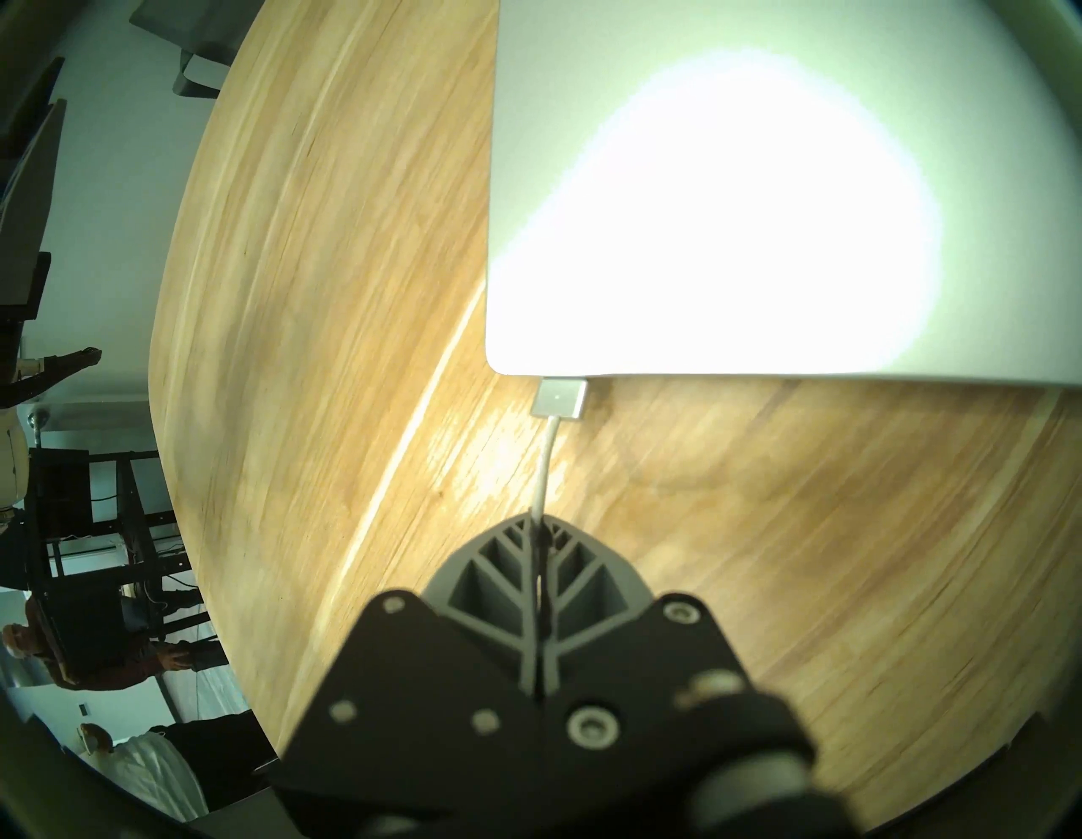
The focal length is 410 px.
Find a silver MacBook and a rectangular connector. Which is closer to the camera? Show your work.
Silver MacBook: pixel (791, 187), depth ≈ 8.9 cm
Rectangular connector: pixel (561, 397), depth ≈ 12.4 cm
Compare the depths: 8.9 < 12.4
Closer to the camera: silver MacBook
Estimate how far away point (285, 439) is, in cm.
24.9
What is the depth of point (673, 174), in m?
0.103
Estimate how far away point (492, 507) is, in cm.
16.0
